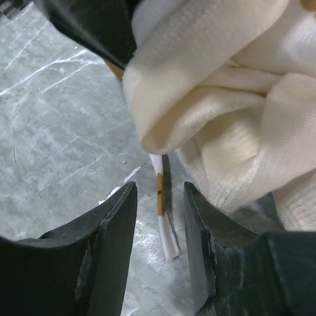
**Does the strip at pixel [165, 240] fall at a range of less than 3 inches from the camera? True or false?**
False

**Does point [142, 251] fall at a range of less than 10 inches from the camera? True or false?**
True

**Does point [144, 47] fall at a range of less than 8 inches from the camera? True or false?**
True

